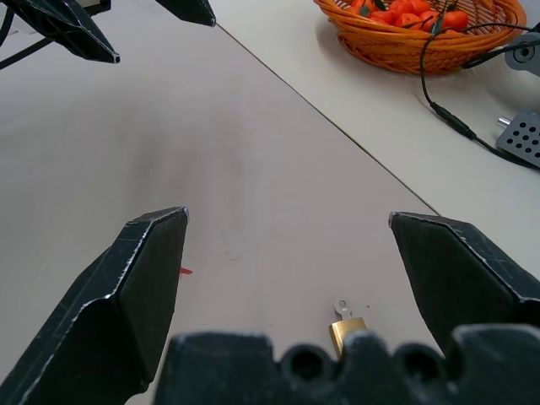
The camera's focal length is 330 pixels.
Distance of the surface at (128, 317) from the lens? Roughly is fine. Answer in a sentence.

The distance between the camera and the surface at (128, 317) comes out to 0.06 meters.

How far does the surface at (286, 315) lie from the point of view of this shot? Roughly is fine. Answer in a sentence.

The camera is separated from the surface at (286, 315) by 0.23 meters.

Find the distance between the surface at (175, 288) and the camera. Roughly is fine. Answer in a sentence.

The surface at (175, 288) appears at a camera distance of 0.09 meters.

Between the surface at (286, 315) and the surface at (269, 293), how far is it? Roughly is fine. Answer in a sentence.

The real-world distance between the surface at (269, 293) and the surface at (286, 315) is approximately 0.02 meters.

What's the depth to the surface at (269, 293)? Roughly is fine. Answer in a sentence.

In this image, the depth of the surface at (269, 293) is roughly 0.24 meters.

